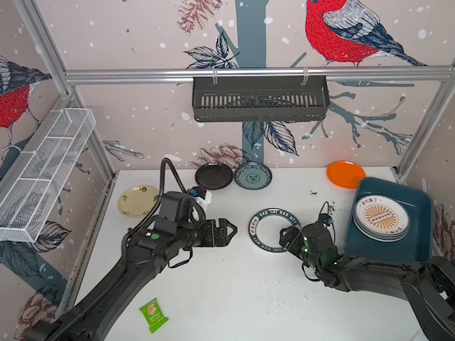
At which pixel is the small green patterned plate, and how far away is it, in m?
(250, 174), 1.211 m
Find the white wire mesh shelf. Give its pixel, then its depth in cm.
(18, 217), 70.6 cm
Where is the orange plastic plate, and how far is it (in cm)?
(348, 174), 120.5 cm
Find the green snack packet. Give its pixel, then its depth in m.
(151, 310), 0.861 m
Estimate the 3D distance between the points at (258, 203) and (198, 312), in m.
0.441
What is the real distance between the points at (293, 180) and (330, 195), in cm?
15.2
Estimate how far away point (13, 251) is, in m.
0.764
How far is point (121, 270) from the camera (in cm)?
51.2
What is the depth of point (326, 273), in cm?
70.9
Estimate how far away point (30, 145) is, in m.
0.800
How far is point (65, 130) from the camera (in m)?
0.916
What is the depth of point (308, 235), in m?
0.734
